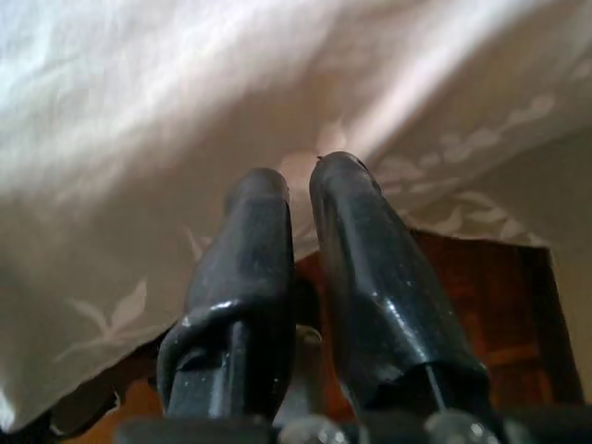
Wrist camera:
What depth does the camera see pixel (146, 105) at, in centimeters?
Pixel (146, 105) sits about 12.3 centimeters away.

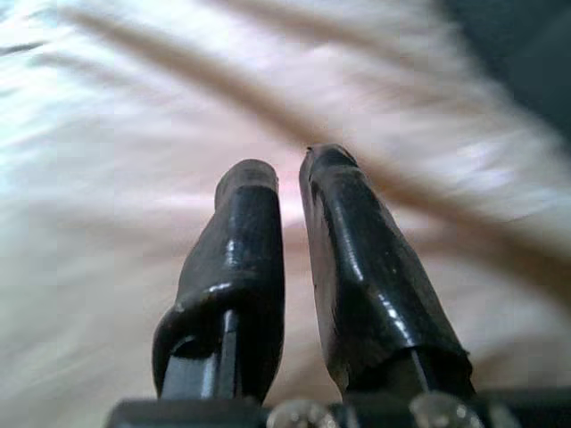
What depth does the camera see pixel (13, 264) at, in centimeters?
Pixel (13, 264) sits about 15.5 centimeters away.

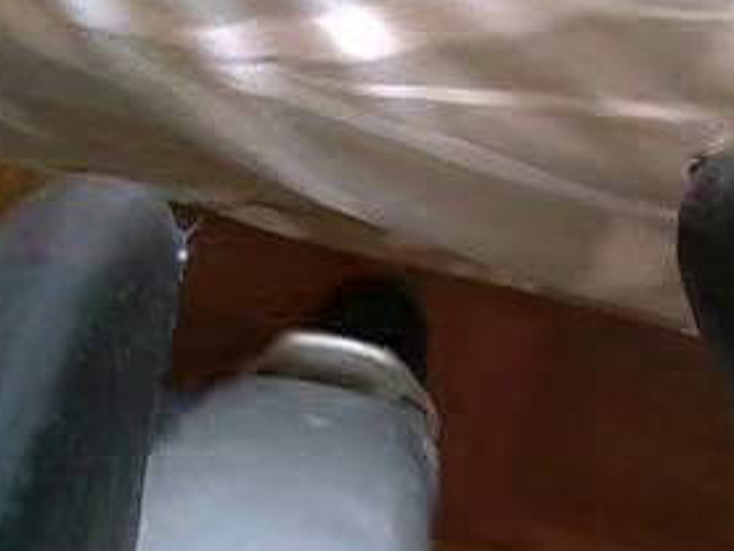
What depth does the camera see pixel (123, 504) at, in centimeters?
Pixel (123, 504) sits about 8.0 centimeters away.

